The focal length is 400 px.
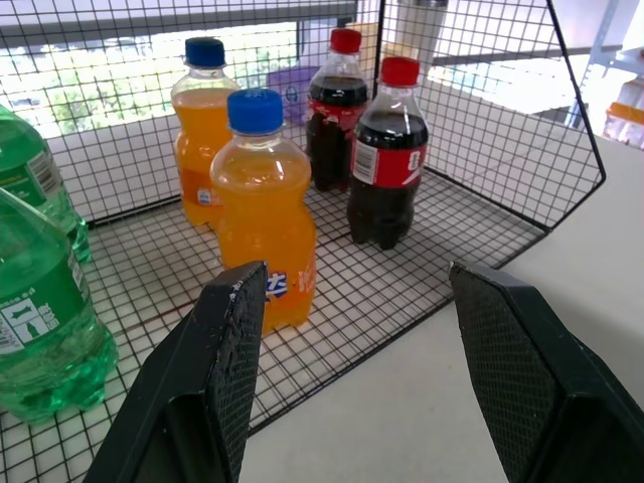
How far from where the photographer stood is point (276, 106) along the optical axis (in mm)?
206

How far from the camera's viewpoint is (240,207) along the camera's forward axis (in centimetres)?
22.3

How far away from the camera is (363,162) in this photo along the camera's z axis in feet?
1.026

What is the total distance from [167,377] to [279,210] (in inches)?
6.76

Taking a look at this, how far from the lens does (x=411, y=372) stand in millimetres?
255

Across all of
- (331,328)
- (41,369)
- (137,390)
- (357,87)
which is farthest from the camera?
(357,87)

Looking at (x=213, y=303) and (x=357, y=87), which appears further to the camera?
(x=357, y=87)

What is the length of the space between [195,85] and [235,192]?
134 millimetres

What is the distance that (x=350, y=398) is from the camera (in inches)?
9.39

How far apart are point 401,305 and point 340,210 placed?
134 millimetres

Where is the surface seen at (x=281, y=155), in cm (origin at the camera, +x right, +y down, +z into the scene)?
(-2.3, -4.9, 21.8)

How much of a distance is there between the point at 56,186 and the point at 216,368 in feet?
1.013

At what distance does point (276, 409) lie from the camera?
23.2 centimetres

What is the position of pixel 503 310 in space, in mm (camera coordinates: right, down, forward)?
(34, 13, 75)

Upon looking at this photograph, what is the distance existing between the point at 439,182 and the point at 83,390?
387 millimetres

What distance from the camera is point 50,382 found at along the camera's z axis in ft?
0.679

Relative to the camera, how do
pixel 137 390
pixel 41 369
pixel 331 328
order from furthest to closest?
pixel 331 328 > pixel 41 369 > pixel 137 390

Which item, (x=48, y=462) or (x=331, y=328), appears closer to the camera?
(x=48, y=462)

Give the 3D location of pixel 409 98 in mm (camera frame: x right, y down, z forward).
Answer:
(65, -111, 301)

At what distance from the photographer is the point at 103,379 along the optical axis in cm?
23.2

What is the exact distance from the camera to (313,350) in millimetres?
268

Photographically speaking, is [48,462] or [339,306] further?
[339,306]

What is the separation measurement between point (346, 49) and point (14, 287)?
31.3 centimetres
